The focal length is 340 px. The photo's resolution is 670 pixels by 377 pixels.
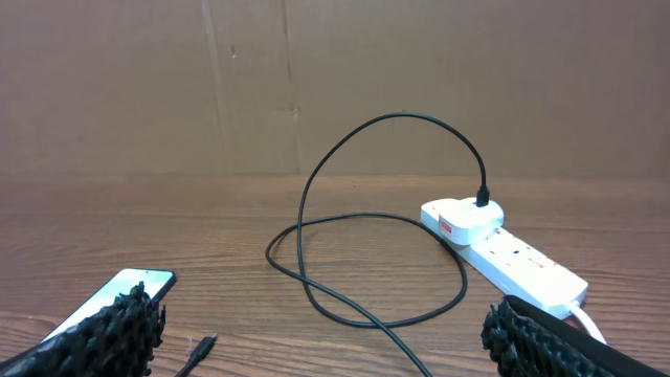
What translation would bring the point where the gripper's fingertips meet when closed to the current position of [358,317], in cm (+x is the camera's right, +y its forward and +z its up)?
(2.6, 23.2, -9.1)

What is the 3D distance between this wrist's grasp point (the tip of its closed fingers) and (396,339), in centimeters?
21.1

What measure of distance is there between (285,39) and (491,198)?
41.5cm

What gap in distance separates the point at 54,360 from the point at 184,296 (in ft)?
1.118

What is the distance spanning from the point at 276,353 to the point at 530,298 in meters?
0.233

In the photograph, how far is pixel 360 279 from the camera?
376mm

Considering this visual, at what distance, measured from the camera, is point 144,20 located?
0.583m

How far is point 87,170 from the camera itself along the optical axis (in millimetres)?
734

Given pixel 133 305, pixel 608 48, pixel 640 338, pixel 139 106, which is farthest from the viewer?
pixel 139 106

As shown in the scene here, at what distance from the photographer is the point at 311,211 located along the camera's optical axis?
1.712 feet

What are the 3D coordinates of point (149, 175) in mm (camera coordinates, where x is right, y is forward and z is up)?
(-382, 706, 24)

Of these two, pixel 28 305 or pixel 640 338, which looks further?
pixel 28 305

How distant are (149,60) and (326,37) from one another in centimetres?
32.8

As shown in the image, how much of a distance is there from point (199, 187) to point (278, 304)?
0.361 m

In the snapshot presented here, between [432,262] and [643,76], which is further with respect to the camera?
[643,76]

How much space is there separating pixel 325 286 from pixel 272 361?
3.96 inches

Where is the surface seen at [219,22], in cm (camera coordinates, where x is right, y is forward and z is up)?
(-18.8, 56.4, 27.5)

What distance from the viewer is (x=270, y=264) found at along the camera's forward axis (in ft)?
1.347

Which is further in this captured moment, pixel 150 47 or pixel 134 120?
pixel 134 120

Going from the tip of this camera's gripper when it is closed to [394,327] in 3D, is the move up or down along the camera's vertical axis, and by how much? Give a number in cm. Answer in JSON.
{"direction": "down", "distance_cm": 9.5}

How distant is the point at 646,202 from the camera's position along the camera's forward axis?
0.475 meters

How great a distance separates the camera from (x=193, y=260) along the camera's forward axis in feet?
1.405

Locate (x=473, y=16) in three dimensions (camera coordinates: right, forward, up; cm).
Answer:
(21.0, 50.0, 25.3)

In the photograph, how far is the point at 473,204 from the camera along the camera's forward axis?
385 mm

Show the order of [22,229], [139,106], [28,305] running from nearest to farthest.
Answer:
[28,305], [22,229], [139,106]

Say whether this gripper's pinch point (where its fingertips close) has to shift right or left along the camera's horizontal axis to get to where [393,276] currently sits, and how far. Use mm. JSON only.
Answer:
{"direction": "right", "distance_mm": 67}

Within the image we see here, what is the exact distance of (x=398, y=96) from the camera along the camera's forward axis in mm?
566
